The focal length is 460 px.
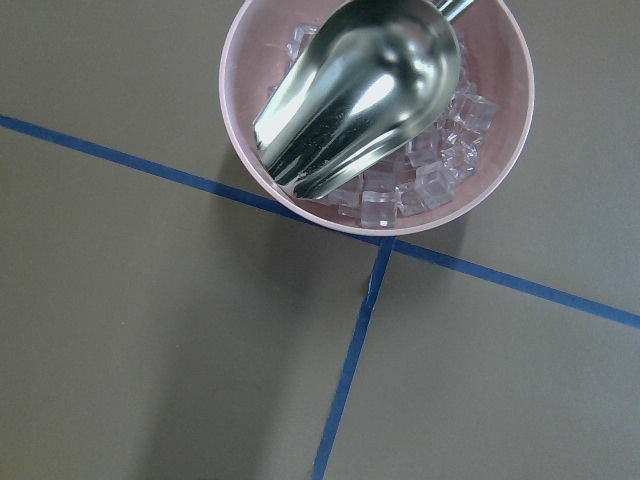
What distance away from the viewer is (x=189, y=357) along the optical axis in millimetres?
361

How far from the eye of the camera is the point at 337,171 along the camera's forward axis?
312mm

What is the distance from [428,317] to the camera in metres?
0.369

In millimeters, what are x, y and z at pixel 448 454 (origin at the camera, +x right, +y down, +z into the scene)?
(98, 166, 355)

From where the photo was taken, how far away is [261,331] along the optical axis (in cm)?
36.5

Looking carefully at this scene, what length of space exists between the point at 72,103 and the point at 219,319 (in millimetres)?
220

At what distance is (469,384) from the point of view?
0.362 metres

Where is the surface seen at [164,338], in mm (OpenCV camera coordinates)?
(-123, 78, 363)

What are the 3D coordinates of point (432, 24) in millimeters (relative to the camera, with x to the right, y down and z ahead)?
(71, -137, 296)

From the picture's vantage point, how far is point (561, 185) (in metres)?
0.386

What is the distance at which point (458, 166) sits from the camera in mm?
335

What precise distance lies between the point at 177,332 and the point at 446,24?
29.4cm

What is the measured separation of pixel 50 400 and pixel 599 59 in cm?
53.4

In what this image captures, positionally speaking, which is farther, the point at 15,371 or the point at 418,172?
the point at 15,371

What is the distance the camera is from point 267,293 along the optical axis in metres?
0.369

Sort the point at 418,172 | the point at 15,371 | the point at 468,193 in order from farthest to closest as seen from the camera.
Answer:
the point at 15,371 > the point at 418,172 > the point at 468,193

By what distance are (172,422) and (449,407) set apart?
214 millimetres

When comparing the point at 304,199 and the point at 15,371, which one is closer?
the point at 304,199

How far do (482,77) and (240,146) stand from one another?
18.6 cm

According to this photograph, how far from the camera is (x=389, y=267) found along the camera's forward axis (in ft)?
1.226

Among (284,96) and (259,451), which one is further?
(259,451)

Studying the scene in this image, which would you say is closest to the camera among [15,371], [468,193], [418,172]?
[468,193]

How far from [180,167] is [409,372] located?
248 millimetres
